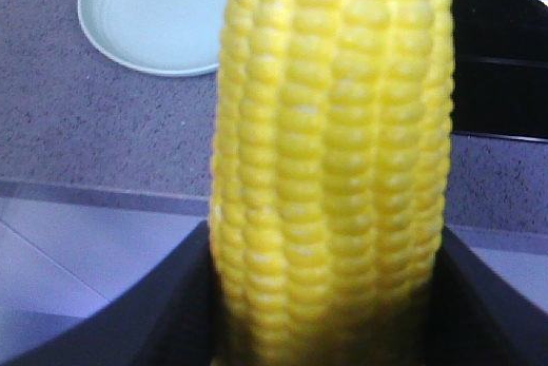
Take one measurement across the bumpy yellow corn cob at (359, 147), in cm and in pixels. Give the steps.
Physical size ≈ 4.5 cm
Opposite edges: (214, 143), (449, 150)
Apparent size = √((449 - 214)² + (150 - 143)²) = 235 px
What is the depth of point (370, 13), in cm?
8.4
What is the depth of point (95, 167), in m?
0.438
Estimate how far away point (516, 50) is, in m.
0.505
